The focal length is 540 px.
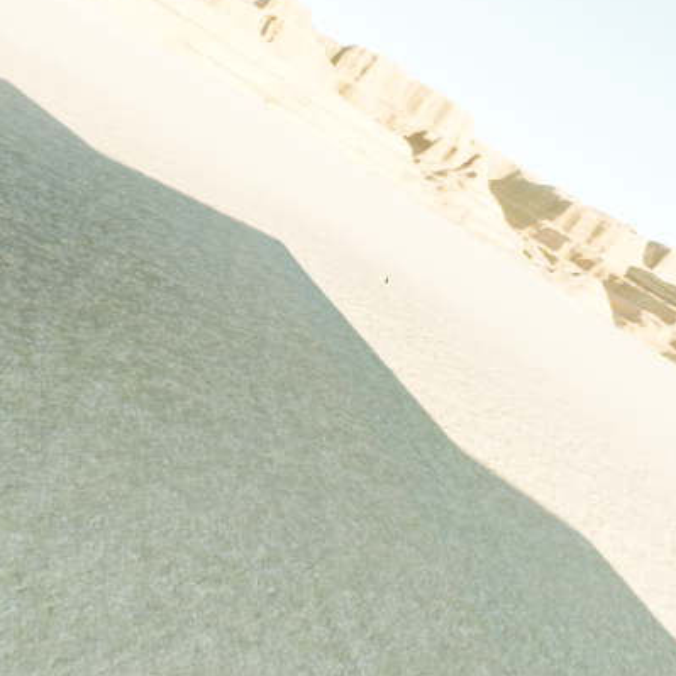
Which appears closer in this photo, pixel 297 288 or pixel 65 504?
pixel 65 504

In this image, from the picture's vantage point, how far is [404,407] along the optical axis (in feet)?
40.7

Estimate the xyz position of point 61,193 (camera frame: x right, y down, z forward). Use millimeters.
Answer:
(-5996, -3132, 10819)

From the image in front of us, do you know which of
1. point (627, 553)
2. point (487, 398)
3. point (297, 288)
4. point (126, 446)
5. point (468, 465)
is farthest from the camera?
point (487, 398)

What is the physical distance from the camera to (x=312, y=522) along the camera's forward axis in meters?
7.17

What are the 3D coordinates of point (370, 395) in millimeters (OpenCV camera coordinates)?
(597, 1173, 11806)

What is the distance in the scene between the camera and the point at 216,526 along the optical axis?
6045mm

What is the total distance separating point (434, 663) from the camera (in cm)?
653

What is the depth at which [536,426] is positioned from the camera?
691 inches

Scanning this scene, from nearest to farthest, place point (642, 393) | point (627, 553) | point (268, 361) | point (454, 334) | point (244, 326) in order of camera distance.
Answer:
point (268, 361), point (244, 326), point (627, 553), point (454, 334), point (642, 393)

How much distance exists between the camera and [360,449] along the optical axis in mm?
9553

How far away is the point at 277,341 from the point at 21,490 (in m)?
6.76

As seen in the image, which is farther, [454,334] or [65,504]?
[454,334]

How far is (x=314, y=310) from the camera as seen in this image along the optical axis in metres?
14.3

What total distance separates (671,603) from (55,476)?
12212 millimetres

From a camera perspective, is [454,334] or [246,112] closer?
[454,334]

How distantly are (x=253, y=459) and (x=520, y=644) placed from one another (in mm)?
4228

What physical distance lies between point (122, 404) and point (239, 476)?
1764 mm

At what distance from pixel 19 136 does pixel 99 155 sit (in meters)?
2.69

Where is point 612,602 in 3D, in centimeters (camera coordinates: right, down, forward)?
(464, 453, 1063)

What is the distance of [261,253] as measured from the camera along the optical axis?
627 inches

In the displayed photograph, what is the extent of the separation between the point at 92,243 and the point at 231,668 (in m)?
7.81

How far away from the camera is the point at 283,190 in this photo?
27.9 metres
